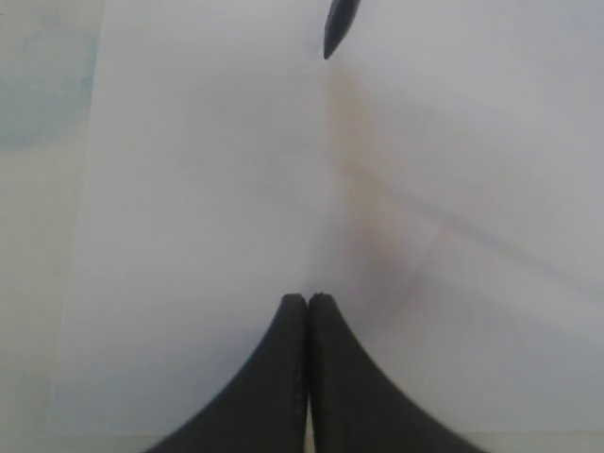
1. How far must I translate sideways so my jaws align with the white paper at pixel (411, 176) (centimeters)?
3.4 cm right.
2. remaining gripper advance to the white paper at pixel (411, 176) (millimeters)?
43 mm along the approach axis.
